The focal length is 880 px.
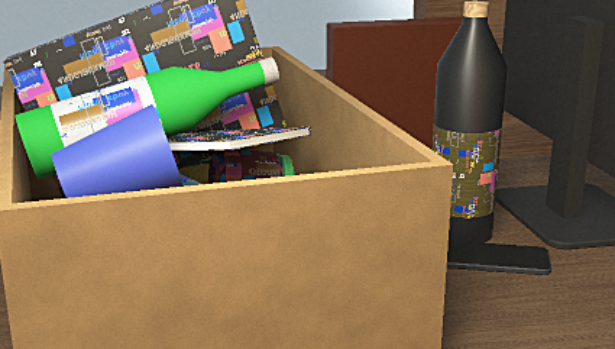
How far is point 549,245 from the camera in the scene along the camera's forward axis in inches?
46.48

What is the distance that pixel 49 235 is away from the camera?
0.71 m

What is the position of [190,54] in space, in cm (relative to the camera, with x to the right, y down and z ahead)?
(-14.5, -14.8, 109.5)

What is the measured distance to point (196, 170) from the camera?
1.26 metres

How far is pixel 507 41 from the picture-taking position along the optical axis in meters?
1.46

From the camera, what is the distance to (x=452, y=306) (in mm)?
1017

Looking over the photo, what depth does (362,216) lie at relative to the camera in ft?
2.61

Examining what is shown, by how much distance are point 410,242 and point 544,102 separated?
2.004 feet

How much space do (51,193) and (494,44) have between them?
66.6cm

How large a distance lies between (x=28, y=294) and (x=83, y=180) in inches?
6.47

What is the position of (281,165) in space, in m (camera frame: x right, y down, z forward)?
(-0.033, -0.011, 1.108)

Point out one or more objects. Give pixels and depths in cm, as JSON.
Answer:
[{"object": "cup", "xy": [119, 158], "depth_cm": 86.0}, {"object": "bottle", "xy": [162, 89], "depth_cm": 99.0}]

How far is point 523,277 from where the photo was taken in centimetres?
109.1

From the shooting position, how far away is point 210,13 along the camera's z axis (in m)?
1.09

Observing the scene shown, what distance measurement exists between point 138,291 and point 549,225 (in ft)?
2.21
